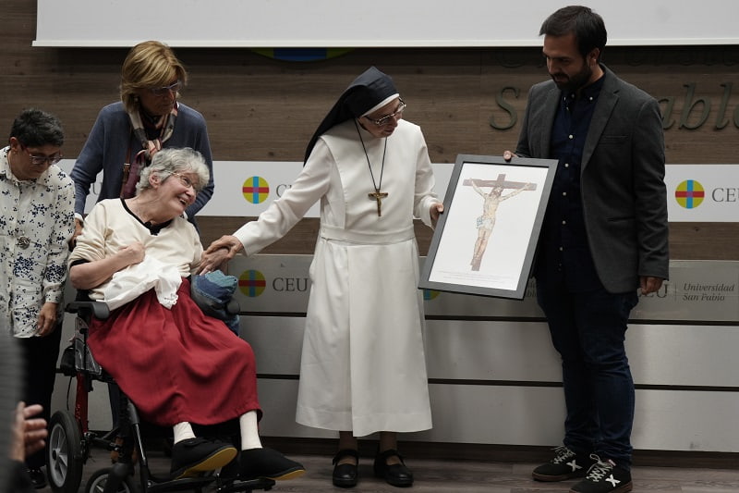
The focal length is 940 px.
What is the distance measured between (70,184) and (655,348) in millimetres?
2263

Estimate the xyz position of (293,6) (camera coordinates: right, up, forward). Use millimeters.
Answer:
(-370, 1165, 4539)

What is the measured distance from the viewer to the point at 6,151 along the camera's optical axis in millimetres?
3172

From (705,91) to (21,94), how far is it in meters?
3.41

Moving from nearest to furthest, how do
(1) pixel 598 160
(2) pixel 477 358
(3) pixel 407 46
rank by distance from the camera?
1. (1) pixel 598 160
2. (2) pixel 477 358
3. (3) pixel 407 46

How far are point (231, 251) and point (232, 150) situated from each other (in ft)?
5.21

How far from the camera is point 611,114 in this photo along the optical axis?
305 cm

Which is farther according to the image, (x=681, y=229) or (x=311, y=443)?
(x=681, y=229)

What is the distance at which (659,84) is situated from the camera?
441 cm

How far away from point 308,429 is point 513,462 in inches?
32.5

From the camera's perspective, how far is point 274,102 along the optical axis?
470 cm

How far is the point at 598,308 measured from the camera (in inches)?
124

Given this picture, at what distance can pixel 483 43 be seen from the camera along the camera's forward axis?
14.5 ft

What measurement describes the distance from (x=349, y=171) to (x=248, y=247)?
45 centimetres

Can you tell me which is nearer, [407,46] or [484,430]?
[484,430]

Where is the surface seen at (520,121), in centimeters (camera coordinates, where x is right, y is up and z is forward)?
(73, 60, 452)

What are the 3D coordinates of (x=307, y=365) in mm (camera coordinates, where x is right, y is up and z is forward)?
(-230, -439, 3449)

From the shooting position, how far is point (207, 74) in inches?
185

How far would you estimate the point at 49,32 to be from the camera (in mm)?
4672

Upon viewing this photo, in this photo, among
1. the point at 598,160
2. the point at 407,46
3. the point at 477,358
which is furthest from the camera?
the point at 407,46

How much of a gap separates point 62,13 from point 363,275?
7.69 ft

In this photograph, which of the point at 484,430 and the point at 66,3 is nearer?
the point at 484,430

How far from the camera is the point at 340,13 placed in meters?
4.51
